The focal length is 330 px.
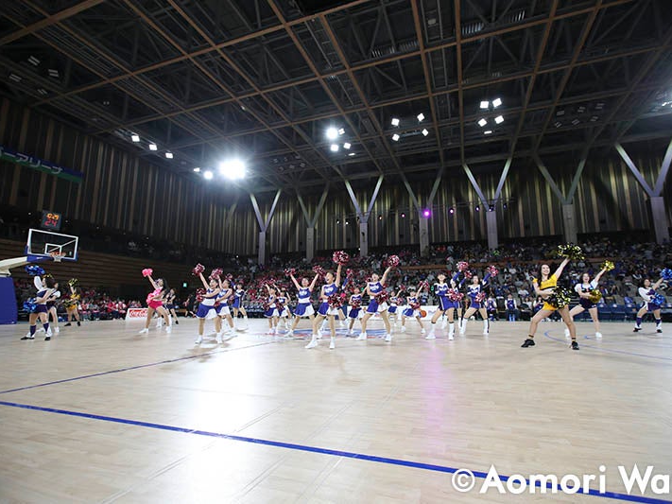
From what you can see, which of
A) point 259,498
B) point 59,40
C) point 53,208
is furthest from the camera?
point 53,208

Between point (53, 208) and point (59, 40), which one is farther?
point (53, 208)

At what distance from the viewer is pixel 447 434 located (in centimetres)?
230

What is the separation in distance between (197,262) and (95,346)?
76.9 ft

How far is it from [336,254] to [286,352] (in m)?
2.55

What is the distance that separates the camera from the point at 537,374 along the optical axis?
4.22 metres

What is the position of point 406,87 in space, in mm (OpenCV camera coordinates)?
(4173, -9613, 18947)

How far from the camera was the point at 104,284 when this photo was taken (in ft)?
74.2

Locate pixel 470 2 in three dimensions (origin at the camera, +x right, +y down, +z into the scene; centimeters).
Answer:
(545, -1010, 1305)

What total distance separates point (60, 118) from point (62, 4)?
11560mm

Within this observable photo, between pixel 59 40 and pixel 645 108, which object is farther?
pixel 645 108

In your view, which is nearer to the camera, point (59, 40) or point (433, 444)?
point (433, 444)

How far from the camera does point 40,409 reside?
9.85 ft

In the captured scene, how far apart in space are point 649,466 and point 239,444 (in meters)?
2.43

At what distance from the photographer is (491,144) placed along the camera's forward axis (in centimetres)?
2606

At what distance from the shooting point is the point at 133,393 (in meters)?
3.55

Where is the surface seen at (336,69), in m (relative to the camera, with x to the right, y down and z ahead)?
(0.03, -9.08, 16.24)

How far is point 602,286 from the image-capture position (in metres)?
17.4

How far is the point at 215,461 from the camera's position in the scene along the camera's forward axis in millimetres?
1954

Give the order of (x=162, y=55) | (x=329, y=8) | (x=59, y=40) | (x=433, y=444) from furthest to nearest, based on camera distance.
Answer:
(x=162, y=55) → (x=59, y=40) → (x=329, y=8) → (x=433, y=444)

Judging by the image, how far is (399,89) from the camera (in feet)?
64.4

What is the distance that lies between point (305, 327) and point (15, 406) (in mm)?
11902

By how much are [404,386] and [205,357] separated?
12.7 feet
